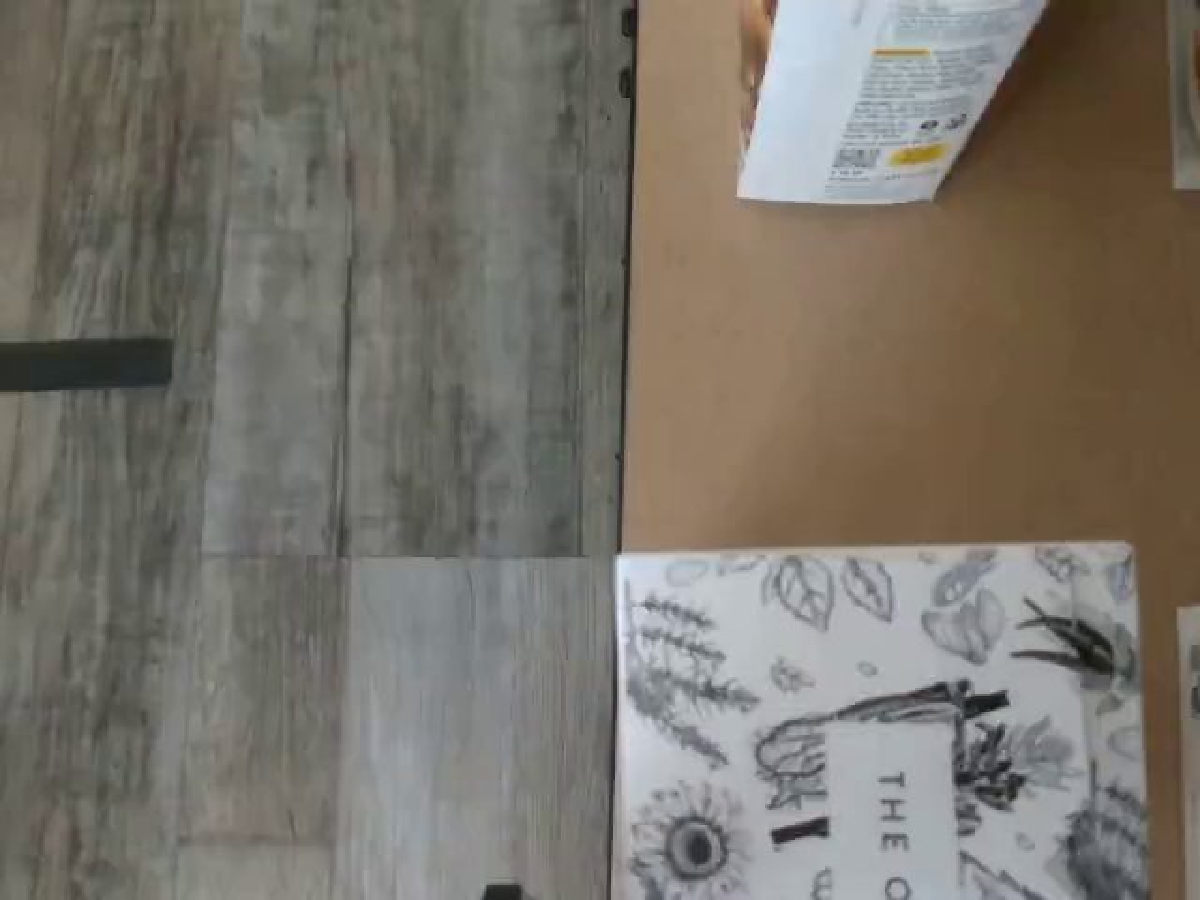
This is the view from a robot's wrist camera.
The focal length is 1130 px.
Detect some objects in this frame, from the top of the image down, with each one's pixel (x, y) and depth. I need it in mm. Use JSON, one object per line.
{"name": "white illustrated box", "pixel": [850, 102], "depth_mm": 273}
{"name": "white illustrated box", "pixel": [885, 722], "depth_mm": 134}

